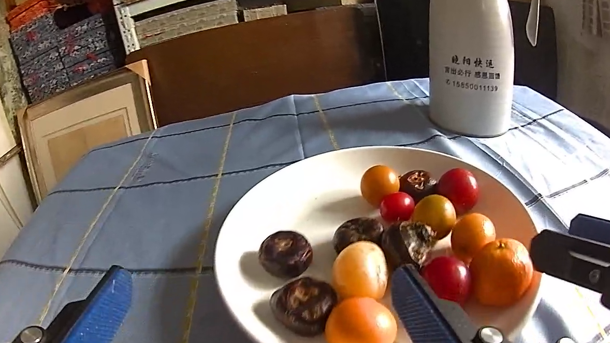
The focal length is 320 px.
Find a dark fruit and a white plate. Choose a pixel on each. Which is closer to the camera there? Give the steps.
Dark fruit: pixel (284, 254), depth: about 22.6 cm
White plate: pixel (316, 193), depth: about 31.4 cm
Depths: 22.6 < 31.4
Closer to the camera: dark fruit
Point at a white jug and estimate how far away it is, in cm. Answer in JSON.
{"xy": [471, 27], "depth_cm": 31.6}
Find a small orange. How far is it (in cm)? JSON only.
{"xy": [499, 268], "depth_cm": 14.9}
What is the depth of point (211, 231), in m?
0.314
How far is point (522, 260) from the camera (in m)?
0.145
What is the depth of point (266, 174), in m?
0.392
